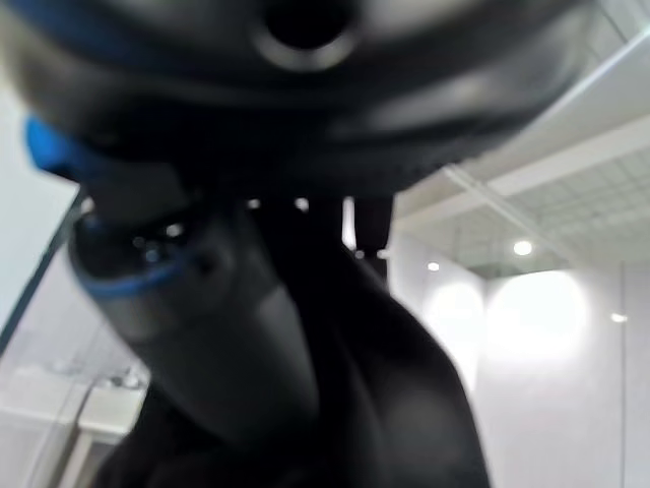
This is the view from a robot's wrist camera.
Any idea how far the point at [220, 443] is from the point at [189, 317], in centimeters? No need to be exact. 4 cm
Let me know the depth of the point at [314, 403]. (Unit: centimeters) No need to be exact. 8 cm
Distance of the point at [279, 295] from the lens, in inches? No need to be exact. 3 in
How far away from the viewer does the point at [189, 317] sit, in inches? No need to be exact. 2 in
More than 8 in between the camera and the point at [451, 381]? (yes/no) No
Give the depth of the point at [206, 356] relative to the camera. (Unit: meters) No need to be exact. 0.06 m
